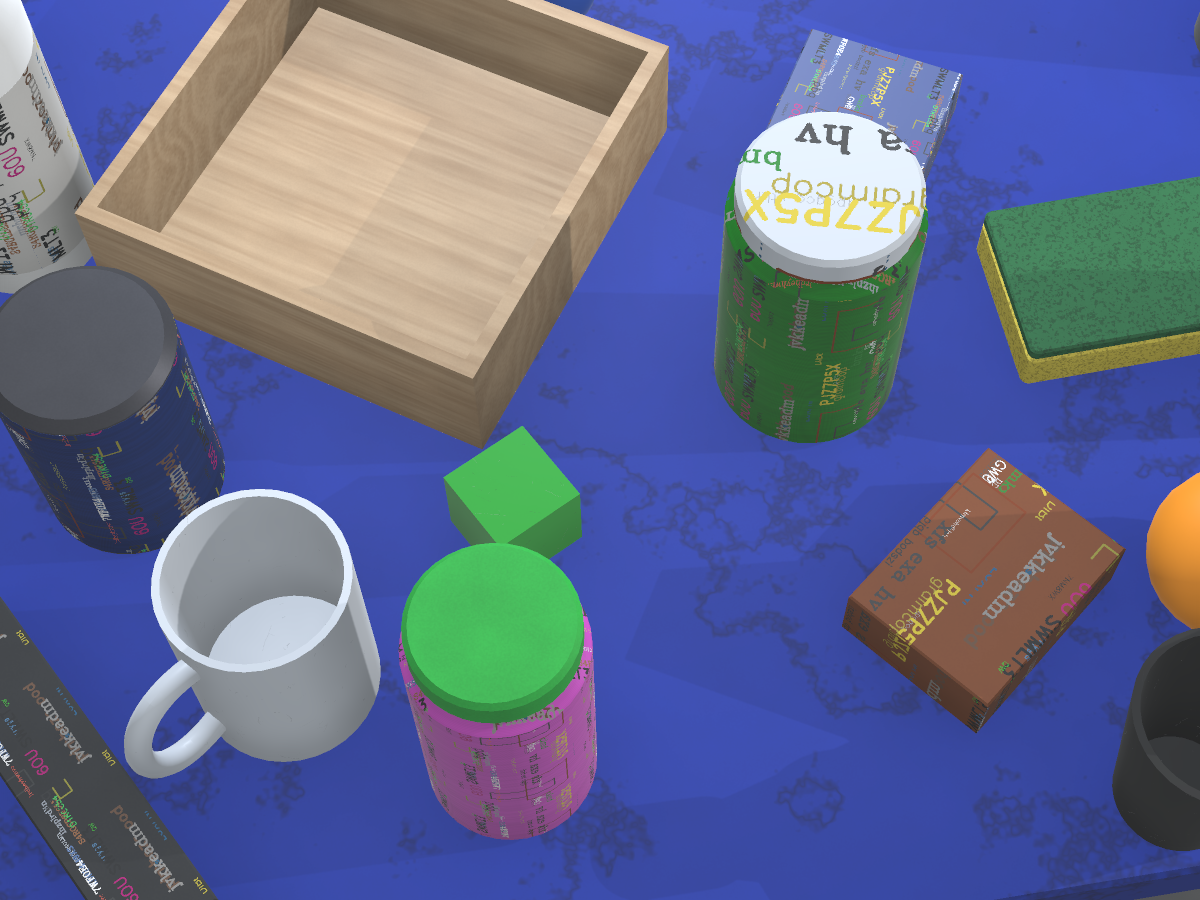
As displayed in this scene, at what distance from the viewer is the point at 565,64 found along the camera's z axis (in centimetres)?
91.1

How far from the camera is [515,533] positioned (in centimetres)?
78.9

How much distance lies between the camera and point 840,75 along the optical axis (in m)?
0.910

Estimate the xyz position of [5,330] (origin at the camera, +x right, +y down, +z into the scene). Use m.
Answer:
(-0.223, -0.045, 0.753)

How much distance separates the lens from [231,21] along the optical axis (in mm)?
888

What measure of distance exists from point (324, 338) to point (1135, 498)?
34.3 centimetres

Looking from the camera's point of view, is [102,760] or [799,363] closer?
[102,760]

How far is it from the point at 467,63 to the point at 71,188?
0.197 metres

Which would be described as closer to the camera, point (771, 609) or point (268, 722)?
point (268, 722)

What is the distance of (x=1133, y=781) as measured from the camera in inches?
28.80

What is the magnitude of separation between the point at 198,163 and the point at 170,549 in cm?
24.8

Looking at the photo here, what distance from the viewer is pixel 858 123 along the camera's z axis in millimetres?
761

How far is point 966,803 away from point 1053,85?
0.355 metres

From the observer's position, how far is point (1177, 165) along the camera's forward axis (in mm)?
917

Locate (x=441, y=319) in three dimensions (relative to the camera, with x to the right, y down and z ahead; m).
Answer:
(-0.069, -0.057, 0.879)

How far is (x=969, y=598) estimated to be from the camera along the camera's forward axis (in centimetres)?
78.3

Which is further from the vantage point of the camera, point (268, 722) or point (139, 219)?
point (139, 219)
